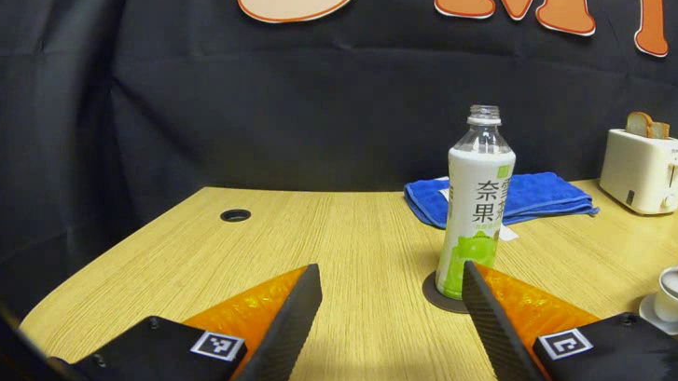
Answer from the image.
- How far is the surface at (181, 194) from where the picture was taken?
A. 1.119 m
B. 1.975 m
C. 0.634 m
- C. 0.634 m
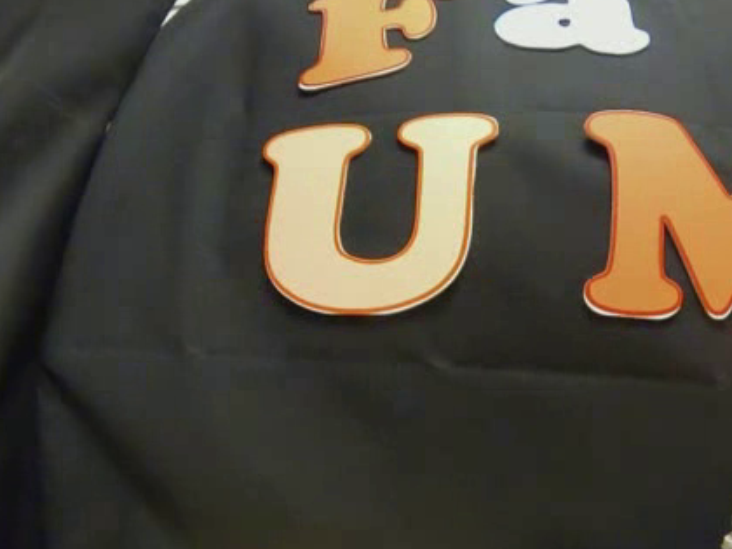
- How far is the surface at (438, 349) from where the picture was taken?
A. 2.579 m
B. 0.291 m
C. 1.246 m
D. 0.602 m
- D. 0.602 m
